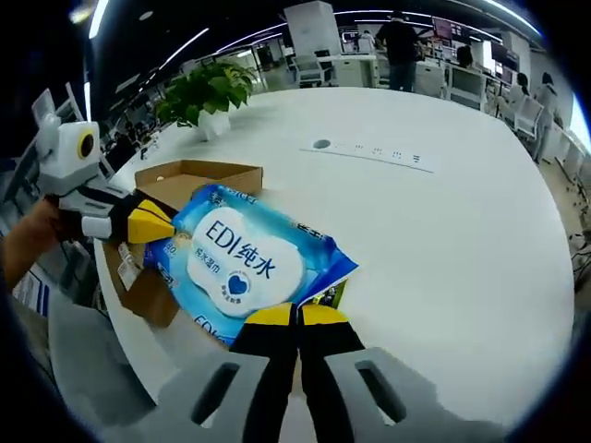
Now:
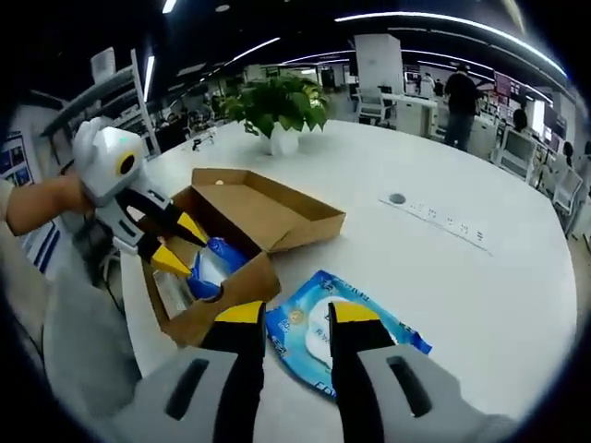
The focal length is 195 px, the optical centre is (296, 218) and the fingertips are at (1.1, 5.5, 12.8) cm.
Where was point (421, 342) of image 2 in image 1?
[338, 253]
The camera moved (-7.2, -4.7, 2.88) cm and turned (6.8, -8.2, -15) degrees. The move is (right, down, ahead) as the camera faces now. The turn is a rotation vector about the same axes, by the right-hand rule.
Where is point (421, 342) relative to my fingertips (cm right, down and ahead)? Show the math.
In image 1: (338, 253)
Lens distortion: too large to triangulate
Estimated depth ≈ 14.3 cm
Right of the camera ≈ 13.3 cm
Down from the camera ≈ 13.3 cm
From the fingertips = (right, down, depth) − fingertips = (13.3, 13.3, 14.3) − (1.1, 5.5, 12.8) = (12.2, 7.8, 1.5) cm
Would closing now pinch that exact spot? no
